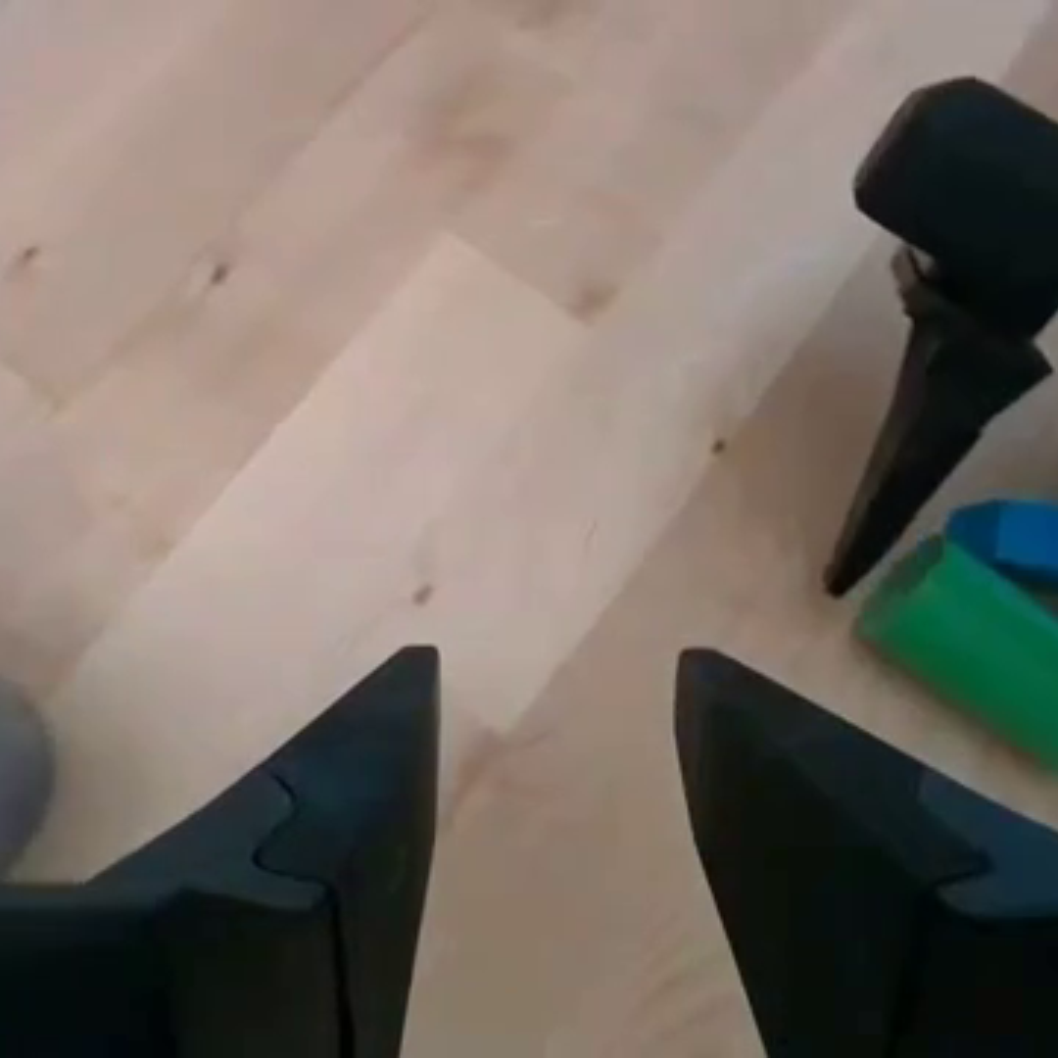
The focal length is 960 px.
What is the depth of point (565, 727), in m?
0.230
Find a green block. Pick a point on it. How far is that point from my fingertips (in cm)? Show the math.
Where the fingertips would meet: pixel (554, 705), depth: about 11.0 cm
Green block: pixel (950, 618), depth: about 21.3 cm
Ahead = object depth - fingertip depth = 21.3 - 11.0 = 10.3 cm
Right of the fingertips: about 9.9 cm
Down from the fingertips: about -0.1 cm
Distance = sqrt(ahead^2 + right^2 + down^2) = sqrt(10.3^2 + 9.9^2 + (-0.1)^2) = 14.3 cm
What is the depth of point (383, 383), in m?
0.247
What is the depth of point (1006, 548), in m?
0.220
